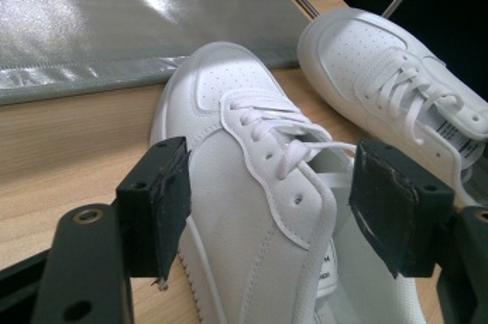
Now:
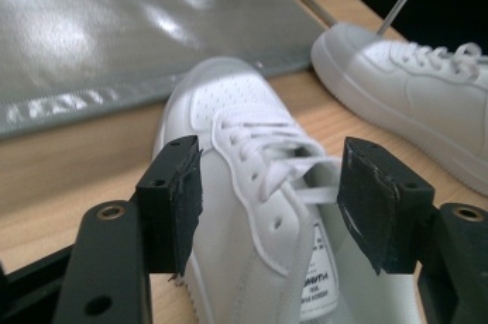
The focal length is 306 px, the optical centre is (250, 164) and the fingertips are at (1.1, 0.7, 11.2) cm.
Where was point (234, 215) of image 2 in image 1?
[247, 193]
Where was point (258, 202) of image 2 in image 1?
[276, 179]
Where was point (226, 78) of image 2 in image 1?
[230, 62]
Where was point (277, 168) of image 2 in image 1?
[296, 147]
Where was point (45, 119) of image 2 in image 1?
[37, 88]
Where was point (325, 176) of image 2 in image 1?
[333, 163]
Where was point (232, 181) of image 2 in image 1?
[244, 159]
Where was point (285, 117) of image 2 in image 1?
[290, 105]
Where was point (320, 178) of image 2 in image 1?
[328, 165]
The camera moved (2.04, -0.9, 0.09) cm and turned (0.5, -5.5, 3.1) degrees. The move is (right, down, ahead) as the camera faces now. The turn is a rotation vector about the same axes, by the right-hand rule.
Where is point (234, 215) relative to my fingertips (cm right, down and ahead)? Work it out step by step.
In image 1: (247, 193)
Lens distortion: small
Corrected for the turn = (247, 193) rotated by (-0.5, 5.5, -3.1) degrees = (278, 195)
Disparity in x = 278 - 234 = 44 px
Pixels from centre = 278 - 250 = 28 px
Depth = (focal length * move right - pixels from centre * move ahead) / disparity = (306 * 2.04 - 28 * 0.09) / 44 = (624.24 - 2.52) / 44 = 621.72 / 44 = 14.1 cm
Right of the camera = (x - centre x) * depth / focal length = (234 - 250) * 14.1 / 306 = -0.7 cm
Down from the camera = (y - centre y) * depth / focal length = (215 - 164) * 14.1 / 306 = 2.4 cm
Offset = (right, down, depth) - fingertips = (-0.7, 2.4, 14.1) - (1.1, 0.7, 11.2) = (-1.8, 1.7, 2.9) cm
Between the fingers? no
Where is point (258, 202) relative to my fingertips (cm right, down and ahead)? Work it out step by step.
In image 1: (276, 179)
Lens distortion: small
Corrected for the turn = (276, 179) rotated by (-0.5, 5.5, -3.1) degrees = (307, 180)
Disparity in x = 307 - 258 = 49 px
Pixels from centre = 307 - 250 = 57 px
Depth = (focal length * move right - pixels from centre * move ahead) / disparity = (306 * 2.04 - 57 * 0.09) / 49 = (624.24 - 5.13) / 49 = 619.11 / 49 = 12.6 cm
Right of the camera = (x - centre x) * depth / focal length = (258 - 250) * 12.6 / 306 = 0.3 cm
Down from the camera = (y - centre y) * depth / focal length = (202 - 164) * 12.6 / 306 = 1.6 cm
Offset = (right, down, depth) - fingertips = (0.3, 1.6, 12.6) - (1.1, 0.7, 11.2) = (-0.8, 0.9, 1.4) cm
Between the fingers? maybe
